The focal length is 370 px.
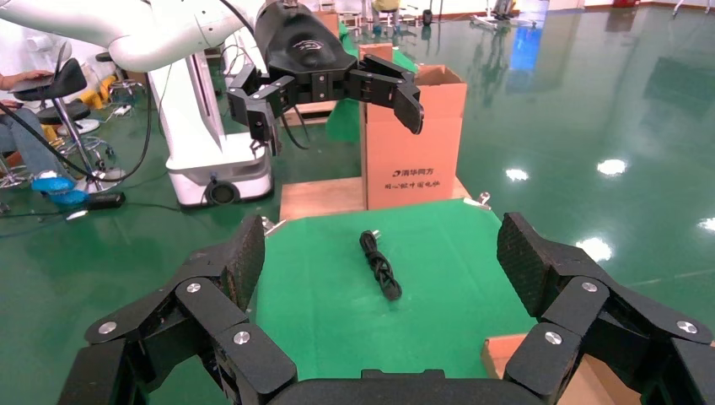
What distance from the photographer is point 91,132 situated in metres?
3.04

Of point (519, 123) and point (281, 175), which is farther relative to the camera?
point (519, 123)

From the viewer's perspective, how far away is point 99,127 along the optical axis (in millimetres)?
3174

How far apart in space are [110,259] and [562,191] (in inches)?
96.80

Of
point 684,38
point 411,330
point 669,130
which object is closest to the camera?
point 411,330

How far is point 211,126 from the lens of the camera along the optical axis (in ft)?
6.87

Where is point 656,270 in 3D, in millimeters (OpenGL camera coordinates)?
(1290, -278, -1583)

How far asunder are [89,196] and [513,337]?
2.51 metres

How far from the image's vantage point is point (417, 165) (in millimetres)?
1589

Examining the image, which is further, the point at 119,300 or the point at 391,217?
the point at 119,300

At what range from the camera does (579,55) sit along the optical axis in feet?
13.46

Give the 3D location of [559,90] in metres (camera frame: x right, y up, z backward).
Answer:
(1.857, 1.078, -3.399)

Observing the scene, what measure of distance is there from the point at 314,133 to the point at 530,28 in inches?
153.92

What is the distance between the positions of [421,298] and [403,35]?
479.3 cm

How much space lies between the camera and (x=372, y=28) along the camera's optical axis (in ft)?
16.29

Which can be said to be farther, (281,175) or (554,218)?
(281,175)

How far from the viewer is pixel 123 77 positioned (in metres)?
4.04

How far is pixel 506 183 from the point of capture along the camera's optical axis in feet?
7.16

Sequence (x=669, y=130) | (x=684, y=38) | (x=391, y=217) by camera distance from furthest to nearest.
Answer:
(x=684, y=38) > (x=669, y=130) > (x=391, y=217)

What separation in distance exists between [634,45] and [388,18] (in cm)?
303.6

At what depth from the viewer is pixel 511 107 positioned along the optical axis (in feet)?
10.26

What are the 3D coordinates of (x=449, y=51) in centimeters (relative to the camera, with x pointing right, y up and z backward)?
(106.2, 182.8, -433.0)

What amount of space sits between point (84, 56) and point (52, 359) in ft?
11.72
